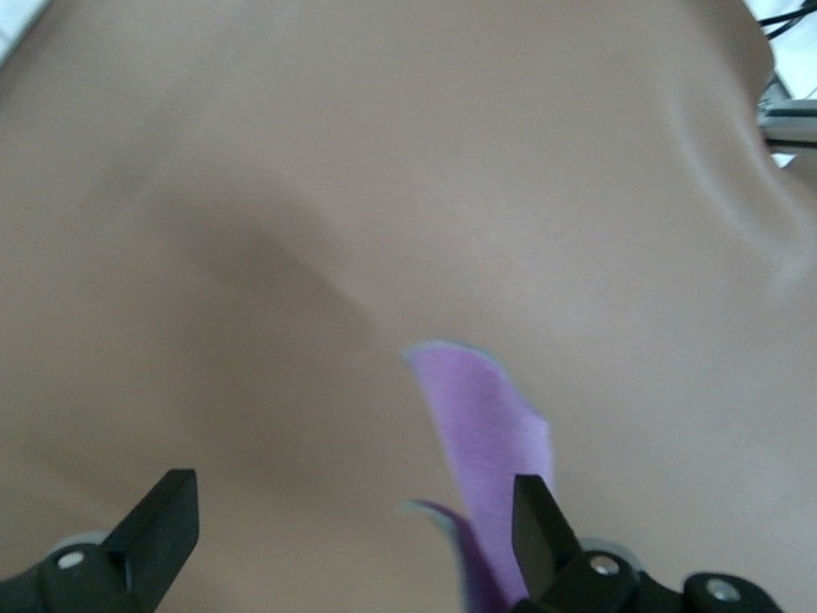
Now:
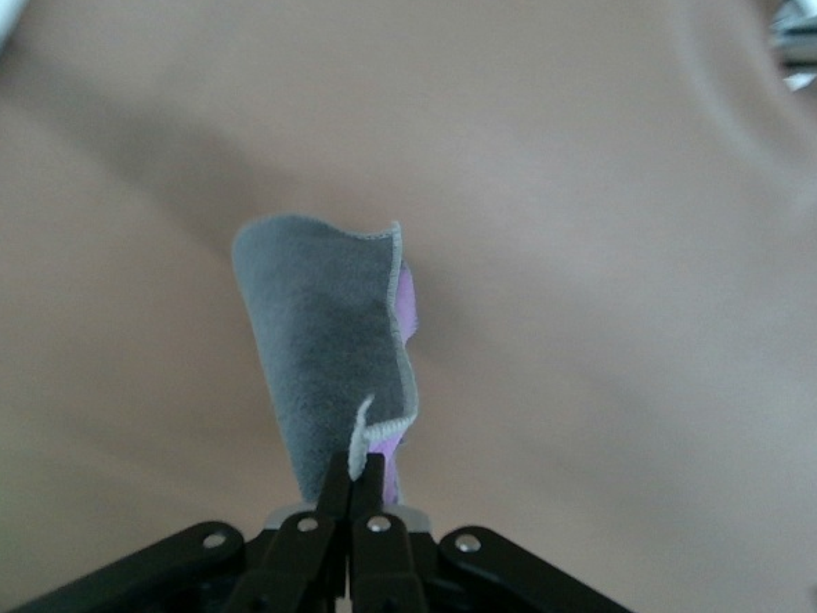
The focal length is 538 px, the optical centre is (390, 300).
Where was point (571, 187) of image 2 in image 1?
[560, 242]
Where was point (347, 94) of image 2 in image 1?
[345, 132]
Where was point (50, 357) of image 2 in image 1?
[15, 370]
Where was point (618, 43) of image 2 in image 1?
[612, 107]
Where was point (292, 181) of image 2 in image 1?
[282, 212]
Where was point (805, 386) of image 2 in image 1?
[788, 464]
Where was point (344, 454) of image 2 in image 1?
on the gripper
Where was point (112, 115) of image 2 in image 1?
[110, 131]
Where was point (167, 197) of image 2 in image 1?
[156, 216]
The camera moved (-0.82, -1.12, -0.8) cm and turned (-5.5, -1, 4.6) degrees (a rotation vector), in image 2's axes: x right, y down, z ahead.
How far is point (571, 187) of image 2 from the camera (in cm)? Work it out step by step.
Match in image 1: (560, 242)
Lens distortion: small
Without the rotation = (560, 242) rotated by (5.5, 1, -4.6) degrees = (566, 174)
Disparity in y = 174 − 187 = -13 px
Pixels from centre = 174 − 300 = -126 px
Depth = (focal length × move down − pixels from centre × move ahead) / disparity = (538 × (-1.12) − (-126) × (-0.8)) / (-13) = (-602.56 − 100.8) / (-13) = -703.36 / (-13) = 54.1 cm
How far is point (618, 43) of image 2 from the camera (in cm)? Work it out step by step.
Match in image 1: (612, 107)
Lens distortion: small
Without the rotation = (612, 107) rotated by (5.5, 1, -4.6) degrees = (614, 26)
Disparity in y = 26 − 43 = -17 px
Pixels from centre = 26 − 300 = -274 px
Depth = (focal length × move down − pixels from centre × move ahead) / disparity = (538 × (-1.12) − (-274) × (-0.8)) / (-17) = (-602.56 − 219.2) / (-17) = -821.76 / (-17) = 48.3 cm
